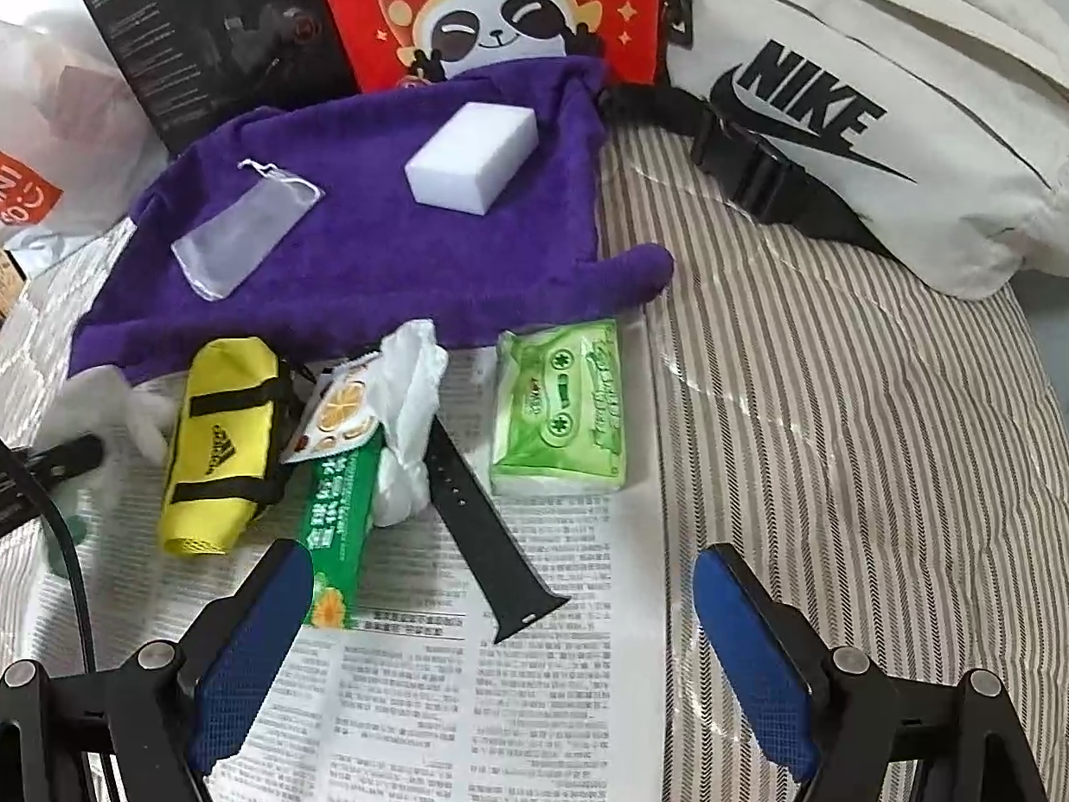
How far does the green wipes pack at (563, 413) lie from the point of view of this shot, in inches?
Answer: 8.0 inches
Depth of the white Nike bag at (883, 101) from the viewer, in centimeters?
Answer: 19.1 centimeters
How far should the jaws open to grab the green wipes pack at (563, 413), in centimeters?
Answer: 5.1 centimeters
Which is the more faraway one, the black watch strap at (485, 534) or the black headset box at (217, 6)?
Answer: The black headset box
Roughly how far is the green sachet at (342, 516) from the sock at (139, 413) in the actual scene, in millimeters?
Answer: 129 millimeters
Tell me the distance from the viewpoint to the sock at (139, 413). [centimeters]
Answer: 22.5 centimeters
